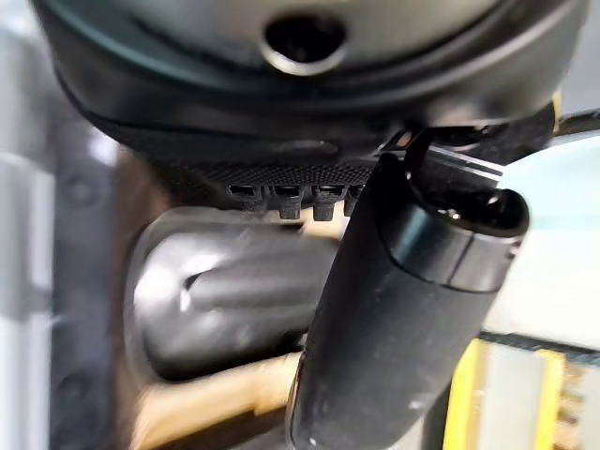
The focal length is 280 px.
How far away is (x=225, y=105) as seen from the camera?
0.05 metres

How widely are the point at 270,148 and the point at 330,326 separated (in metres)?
0.05

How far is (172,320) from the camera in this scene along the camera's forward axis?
0.26 m

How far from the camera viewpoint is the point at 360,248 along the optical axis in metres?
0.07

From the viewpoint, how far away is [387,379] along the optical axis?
74 millimetres

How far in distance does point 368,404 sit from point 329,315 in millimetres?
28

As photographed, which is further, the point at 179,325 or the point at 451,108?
the point at 179,325

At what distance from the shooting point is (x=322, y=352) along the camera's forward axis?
0.08 m

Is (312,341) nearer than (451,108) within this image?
No

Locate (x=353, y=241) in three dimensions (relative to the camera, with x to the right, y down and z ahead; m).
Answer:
(0.009, 0.001, 0.068)

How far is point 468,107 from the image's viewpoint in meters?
0.05

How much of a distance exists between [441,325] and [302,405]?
0.05 meters

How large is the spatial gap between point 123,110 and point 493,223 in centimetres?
7.9

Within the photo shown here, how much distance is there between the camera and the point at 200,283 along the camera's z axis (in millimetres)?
275

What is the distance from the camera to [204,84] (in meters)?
0.05

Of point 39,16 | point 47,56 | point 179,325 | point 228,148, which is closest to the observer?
point 39,16

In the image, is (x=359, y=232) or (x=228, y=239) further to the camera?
(x=228, y=239)

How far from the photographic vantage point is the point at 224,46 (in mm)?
45

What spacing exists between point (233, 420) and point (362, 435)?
0.987 feet

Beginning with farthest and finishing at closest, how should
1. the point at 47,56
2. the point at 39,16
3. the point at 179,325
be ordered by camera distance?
the point at 179,325, the point at 47,56, the point at 39,16

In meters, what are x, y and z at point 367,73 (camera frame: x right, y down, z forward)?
(0.009, -0.027, 0.047)

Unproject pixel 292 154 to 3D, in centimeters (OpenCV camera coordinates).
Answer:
(-0.5, -1.9, 6.6)

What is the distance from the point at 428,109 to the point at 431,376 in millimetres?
63
